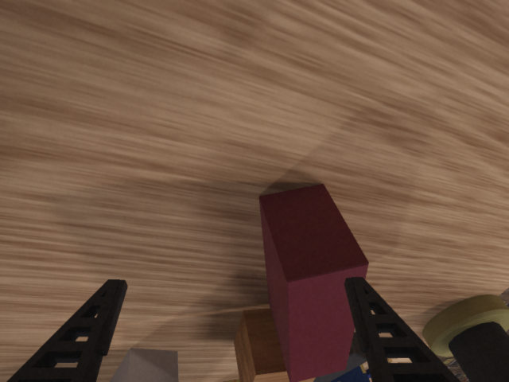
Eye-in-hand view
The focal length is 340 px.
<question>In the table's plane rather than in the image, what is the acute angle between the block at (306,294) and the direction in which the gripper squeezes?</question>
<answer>Approx. 85 degrees</answer>
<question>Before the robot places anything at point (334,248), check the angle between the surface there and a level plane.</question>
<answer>Approx. 90 degrees</answer>
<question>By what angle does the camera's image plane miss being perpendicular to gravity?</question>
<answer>Approx. 41 degrees</answer>
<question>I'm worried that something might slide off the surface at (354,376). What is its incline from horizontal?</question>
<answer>Approx. 90 degrees</answer>
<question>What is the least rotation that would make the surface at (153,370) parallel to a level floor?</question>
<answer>Approx. 90 degrees</answer>
